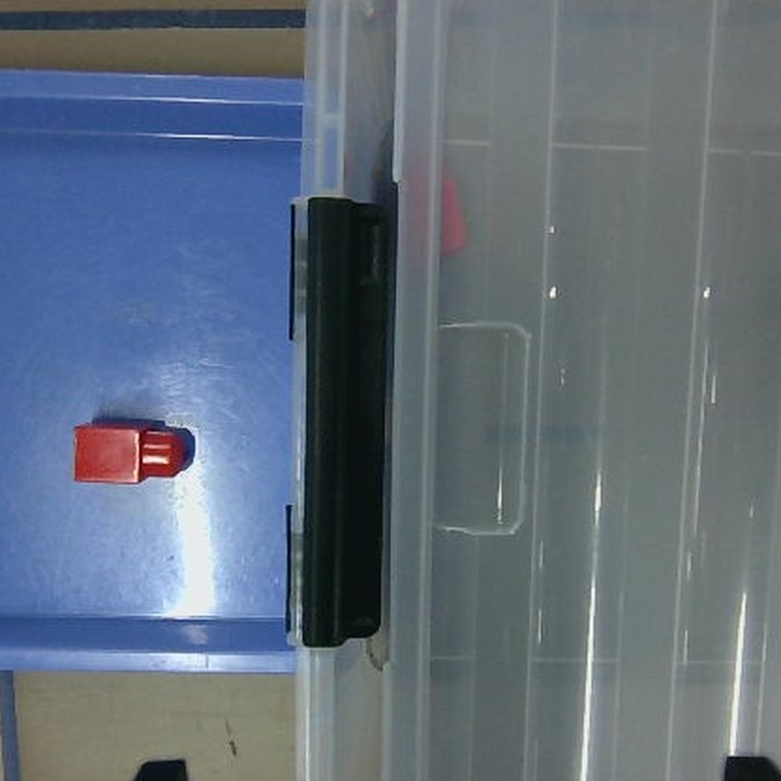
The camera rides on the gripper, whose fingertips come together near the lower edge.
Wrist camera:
Under 14 centimetres from my fingertips to the latch bar located at 340,425? no
Tell me the sideways offset of the red block located at 126,453 relative to the end effector. 16.2 centimetres left to line up with the red block located at 126,453.
The red block located at 126,453 relative to the end effector axis, up/down, as seen from the wrist camera? Around 2.3 centimetres up, I think.
How far is the red block located at 126,453 from me, looking through this camera? Depth: 48.7 centimetres.
